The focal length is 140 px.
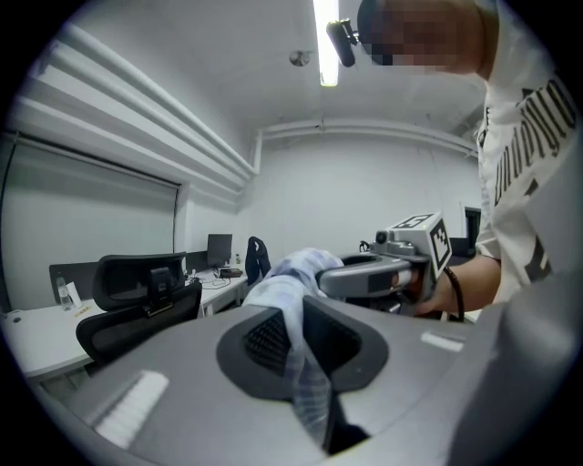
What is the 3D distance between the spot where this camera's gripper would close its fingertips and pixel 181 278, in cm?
56.5

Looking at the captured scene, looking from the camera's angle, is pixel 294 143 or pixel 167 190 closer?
pixel 167 190

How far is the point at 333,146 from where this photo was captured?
79.20 inches

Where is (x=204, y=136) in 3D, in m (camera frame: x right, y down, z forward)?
(-0.722, -0.786, 0.874)

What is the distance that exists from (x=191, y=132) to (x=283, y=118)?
1.544 meters

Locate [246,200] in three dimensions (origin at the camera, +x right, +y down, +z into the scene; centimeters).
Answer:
(-80.0, -54.0, 226.7)

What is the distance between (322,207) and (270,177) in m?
1.017

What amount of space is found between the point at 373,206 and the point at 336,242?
0.790m

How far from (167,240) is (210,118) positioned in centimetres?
162.3

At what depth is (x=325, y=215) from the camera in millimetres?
2005

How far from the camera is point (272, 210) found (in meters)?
2.170

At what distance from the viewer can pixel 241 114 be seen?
1.810m

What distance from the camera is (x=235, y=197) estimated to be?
2.201 metres

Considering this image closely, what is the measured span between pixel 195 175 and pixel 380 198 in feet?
8.281

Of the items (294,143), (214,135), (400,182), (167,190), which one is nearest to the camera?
(214,135)

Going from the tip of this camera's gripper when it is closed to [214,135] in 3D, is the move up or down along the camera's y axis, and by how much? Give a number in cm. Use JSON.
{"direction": "up", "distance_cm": 87.7}

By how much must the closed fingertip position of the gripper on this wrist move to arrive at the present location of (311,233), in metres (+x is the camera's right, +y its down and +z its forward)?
(0.264, -0.030, 1.931)

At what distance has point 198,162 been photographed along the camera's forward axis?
49.68 inches

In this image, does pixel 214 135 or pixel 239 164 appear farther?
pixel 239 164

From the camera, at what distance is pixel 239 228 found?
7.430 ft

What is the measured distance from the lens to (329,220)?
1.992m

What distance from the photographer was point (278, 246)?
2.136m

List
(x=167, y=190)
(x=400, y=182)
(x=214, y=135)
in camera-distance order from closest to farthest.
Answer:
(x=214, y=135), (x=167, y=190), (x=400, y=182)

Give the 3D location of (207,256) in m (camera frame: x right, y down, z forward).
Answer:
(-0.933, 0.266, 1.346)

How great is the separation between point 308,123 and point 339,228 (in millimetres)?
1623

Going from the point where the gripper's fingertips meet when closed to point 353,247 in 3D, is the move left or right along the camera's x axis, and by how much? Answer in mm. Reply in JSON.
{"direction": "right", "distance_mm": 884}

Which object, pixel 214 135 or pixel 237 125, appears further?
pixel 237 125
